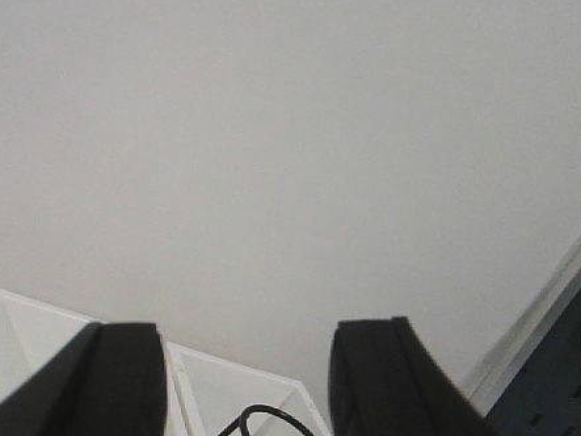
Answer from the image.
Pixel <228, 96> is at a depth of fifty-six centimetres.
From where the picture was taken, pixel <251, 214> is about sixty-one centimetres away.
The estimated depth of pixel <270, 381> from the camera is sixty-two centimetres.
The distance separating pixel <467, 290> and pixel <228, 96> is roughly thirty-seven centimetres.
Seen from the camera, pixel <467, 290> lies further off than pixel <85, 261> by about eighteen centimetres.
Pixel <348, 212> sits sixty-five centimetres from the camera.
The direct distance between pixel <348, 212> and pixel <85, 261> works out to twenty-six centimetres.
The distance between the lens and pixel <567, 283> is seventy-nine centimetres.
